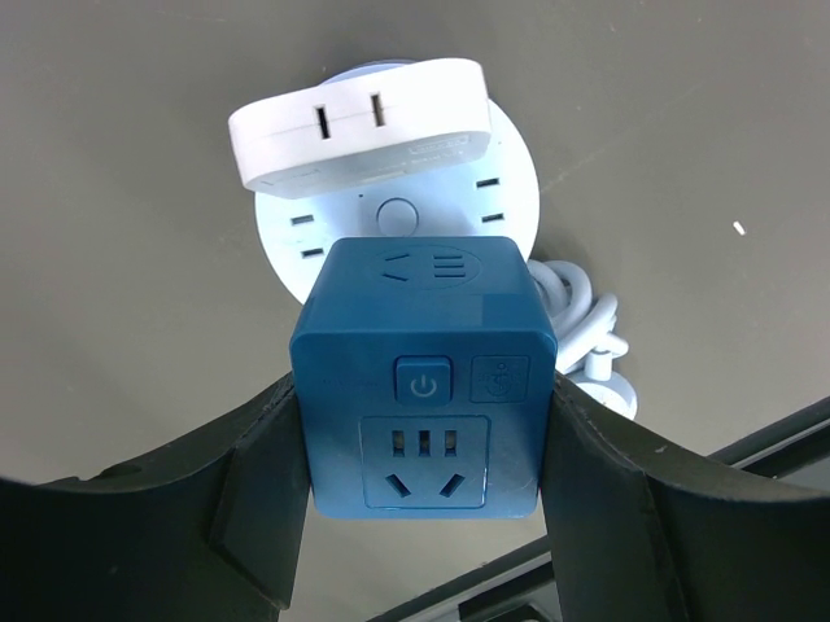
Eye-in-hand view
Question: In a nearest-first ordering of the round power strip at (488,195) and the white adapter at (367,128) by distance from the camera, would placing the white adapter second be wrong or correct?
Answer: wrong

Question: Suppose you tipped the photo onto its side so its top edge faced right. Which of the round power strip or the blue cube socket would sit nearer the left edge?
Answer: the blue cube socket

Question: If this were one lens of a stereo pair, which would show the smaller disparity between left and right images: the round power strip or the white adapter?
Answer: the round power strip

